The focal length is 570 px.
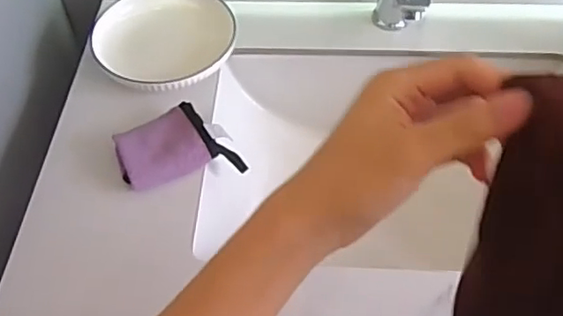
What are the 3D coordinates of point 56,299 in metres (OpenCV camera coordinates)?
(-0.215, 0.136, 0.547)

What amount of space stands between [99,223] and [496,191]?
0.413 metres

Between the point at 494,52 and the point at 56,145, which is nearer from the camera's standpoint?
the point at 56,145

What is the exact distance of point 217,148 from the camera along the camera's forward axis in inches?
25.19

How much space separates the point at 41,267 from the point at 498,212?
17.18 inches

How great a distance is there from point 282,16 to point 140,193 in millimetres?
297

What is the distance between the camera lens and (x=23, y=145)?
712 mm

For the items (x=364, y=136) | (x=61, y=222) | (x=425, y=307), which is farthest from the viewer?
(x=61, y=222)

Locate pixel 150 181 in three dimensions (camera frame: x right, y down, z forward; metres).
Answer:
(-0.139, 0.025, 0.605)

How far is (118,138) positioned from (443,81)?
433 mm

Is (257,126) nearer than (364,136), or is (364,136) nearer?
(364,136)

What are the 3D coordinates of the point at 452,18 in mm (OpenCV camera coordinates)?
(231, -188, 772)

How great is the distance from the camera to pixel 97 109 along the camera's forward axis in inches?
26.28

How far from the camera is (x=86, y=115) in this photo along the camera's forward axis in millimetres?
665

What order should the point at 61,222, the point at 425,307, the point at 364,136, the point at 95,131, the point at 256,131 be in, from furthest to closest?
the point at 256,131 → the point at 95,131 → the point at 61,222 → the point at 425,307 → the point at 364,136

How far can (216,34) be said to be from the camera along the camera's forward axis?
2.323 feet

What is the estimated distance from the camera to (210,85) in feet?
2.310

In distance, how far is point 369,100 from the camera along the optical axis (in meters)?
0.292

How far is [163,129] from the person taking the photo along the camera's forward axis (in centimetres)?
63.1

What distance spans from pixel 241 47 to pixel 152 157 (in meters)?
0.189

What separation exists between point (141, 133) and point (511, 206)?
1.425ft

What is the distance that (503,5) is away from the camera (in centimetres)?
77.4

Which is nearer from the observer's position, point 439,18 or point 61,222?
point 61,222
